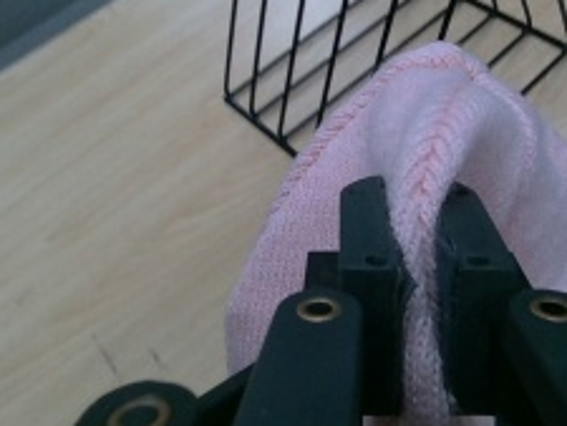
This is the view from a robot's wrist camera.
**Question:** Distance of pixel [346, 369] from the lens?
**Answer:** 0.062 m

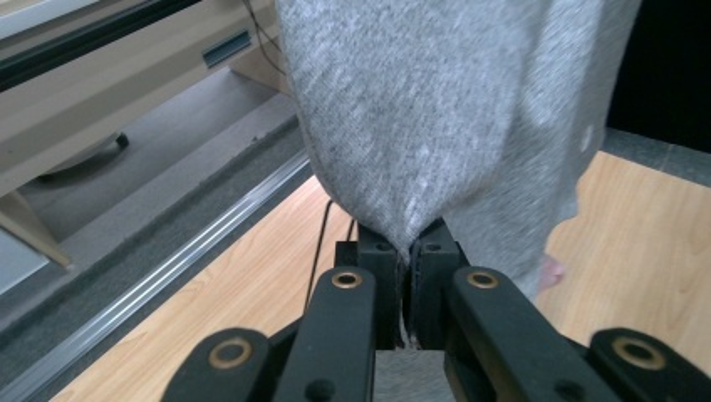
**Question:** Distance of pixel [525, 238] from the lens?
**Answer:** 0.164 m

